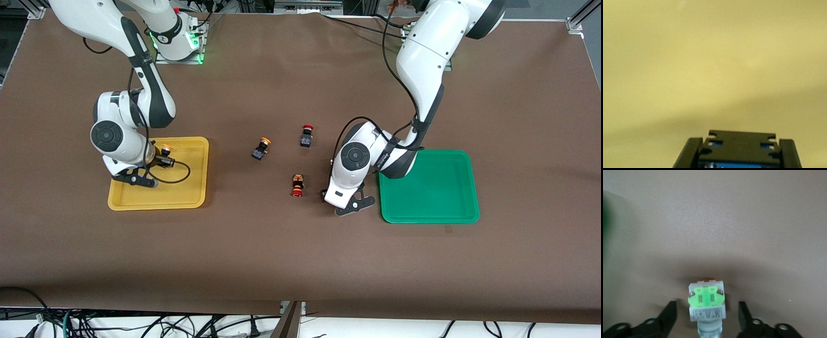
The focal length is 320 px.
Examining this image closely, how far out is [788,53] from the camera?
19.5 centimetres

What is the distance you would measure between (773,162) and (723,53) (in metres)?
0.083

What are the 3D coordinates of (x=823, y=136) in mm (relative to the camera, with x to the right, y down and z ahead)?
(74, 36, 218)

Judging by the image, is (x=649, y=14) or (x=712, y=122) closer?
(x=649, y=14)

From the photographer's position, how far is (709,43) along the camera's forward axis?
194mm

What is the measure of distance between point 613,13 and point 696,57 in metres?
0.052

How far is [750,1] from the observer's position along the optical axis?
7.23 inches

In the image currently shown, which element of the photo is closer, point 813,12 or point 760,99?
point 813,12

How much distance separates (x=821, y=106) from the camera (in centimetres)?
20.9

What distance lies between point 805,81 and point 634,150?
117mm

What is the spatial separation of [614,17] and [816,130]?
14.5 centimetres

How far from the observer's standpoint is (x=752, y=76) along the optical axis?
20.1 cm

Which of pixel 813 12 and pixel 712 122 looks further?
pixel 712 122

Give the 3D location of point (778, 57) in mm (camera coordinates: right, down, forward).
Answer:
(39, -17, 196)

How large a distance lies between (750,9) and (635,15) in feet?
0.214

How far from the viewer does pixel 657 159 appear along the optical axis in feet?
0.732

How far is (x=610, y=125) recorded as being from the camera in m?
0.215

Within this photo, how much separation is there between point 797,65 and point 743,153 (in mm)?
80

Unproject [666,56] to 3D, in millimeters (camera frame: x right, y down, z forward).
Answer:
(-28, -17, 197)

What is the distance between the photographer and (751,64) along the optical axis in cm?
19.8

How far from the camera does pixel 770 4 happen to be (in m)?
0.184
